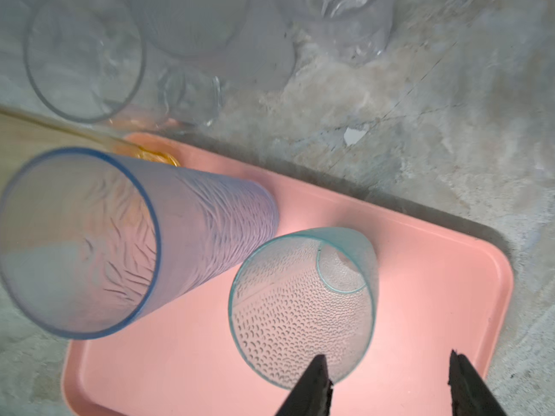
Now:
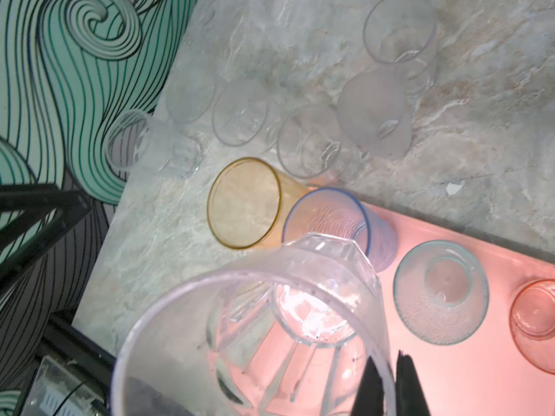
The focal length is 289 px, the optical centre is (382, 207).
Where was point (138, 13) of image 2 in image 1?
out of view
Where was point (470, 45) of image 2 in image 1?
out of view
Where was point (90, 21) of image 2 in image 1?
out of view
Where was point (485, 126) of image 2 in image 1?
[397, 44]
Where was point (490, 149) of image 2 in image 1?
[402, 79]
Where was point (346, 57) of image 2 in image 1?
out of view
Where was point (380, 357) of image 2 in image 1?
moved
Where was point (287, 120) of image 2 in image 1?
[88, 18]
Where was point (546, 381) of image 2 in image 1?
hidden
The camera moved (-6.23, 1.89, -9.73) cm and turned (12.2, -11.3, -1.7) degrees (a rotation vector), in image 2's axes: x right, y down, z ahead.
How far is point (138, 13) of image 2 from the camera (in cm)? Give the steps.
In image 1: out of view, so can't triangulate
Depth by eye: about 52.8 cm
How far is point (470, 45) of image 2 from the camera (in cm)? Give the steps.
In image 1: out of view, so can't triangulate
Depth by eye: about 39.1 cm
